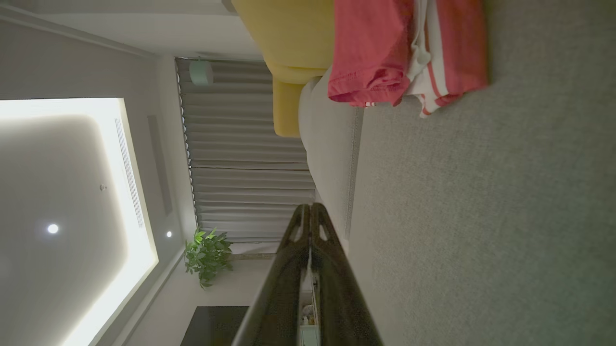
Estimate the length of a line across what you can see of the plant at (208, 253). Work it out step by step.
Real size ≈ 71.3 cm
Opposite edges: (208, 235), (209, 286)
Apparent size = √((209 - 208)² + (286 - 235)²) = 51 px
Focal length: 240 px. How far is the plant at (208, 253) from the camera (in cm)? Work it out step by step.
Depth = focal length · real size / apparent size = 240 · 71.3 / 51 = 335.5 cm
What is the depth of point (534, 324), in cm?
10.5
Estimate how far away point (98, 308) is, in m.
2.406
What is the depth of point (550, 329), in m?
0.098
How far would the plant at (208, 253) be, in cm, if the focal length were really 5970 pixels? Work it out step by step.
Depth = focal length · real size / apparent size = 5970 · 71.3 / 51 = 8346.3 cm
